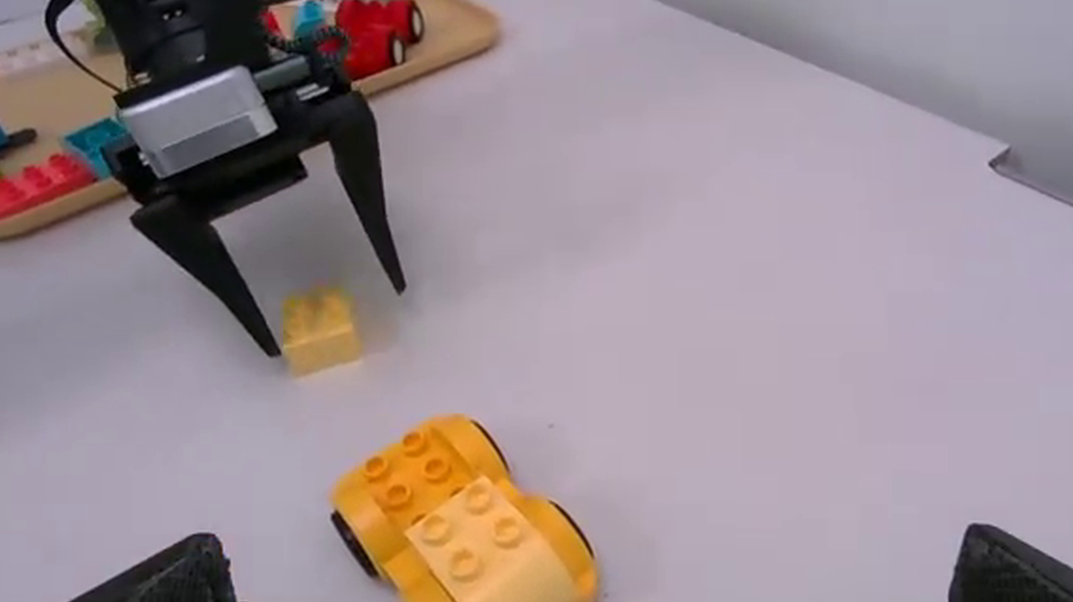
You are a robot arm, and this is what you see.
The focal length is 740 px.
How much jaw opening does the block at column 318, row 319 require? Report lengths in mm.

32 mm

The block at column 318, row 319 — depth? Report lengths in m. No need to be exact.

0.33 m

